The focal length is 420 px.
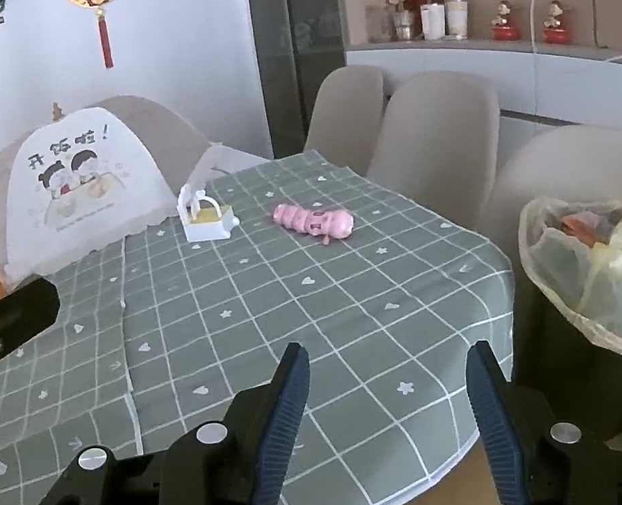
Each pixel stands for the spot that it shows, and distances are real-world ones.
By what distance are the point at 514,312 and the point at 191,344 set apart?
380 mm

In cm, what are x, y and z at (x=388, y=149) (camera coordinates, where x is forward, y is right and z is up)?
(120.2, 22.4, 30.6)

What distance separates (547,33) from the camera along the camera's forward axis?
1.01 metres

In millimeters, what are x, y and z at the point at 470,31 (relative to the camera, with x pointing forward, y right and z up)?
(1314, 558, 827)

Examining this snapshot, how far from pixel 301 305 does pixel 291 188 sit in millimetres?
338

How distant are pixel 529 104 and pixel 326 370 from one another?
0.99 meters

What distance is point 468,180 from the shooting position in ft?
3.30

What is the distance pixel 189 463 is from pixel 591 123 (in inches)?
43.66

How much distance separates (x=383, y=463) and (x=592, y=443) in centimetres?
22.3

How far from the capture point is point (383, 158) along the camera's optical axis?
4.003ft

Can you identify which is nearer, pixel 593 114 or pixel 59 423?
pixel 59 423

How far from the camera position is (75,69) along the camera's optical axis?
5.674 feet

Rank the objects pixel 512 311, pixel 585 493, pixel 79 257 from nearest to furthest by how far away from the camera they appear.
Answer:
pixel 585 493 → pixel 512 311 → pixel 79 257

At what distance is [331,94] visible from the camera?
1.54 metres

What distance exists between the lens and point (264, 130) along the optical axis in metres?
2.42

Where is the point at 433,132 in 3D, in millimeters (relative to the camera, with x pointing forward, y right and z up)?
(1079, 329, 330)

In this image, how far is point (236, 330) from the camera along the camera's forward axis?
1.375ft

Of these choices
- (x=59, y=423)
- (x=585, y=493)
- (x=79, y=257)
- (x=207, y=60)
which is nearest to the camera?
(x=585, y=493)

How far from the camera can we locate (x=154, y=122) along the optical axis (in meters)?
0.92

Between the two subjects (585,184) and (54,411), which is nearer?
(54,411)

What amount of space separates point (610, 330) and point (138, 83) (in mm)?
2233

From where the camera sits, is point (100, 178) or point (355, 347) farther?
point (100, 178)

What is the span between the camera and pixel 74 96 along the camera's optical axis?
5.856 feet
